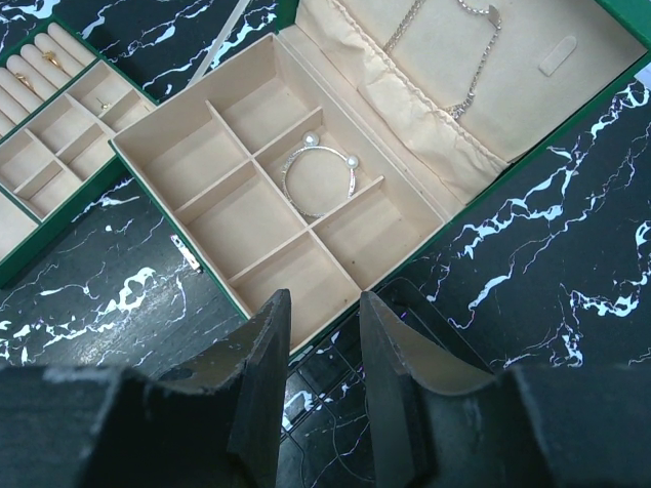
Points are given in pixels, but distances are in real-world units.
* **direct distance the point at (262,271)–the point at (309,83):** 16.9 cm.
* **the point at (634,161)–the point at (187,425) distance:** 49.3 cm.
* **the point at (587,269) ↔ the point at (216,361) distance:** 39.6 cm.
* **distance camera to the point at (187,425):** 4.9 cm.
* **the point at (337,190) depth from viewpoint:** 37.5 cm.
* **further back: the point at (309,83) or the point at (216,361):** The point at (309,83).
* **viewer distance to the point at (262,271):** 34.9 cm.
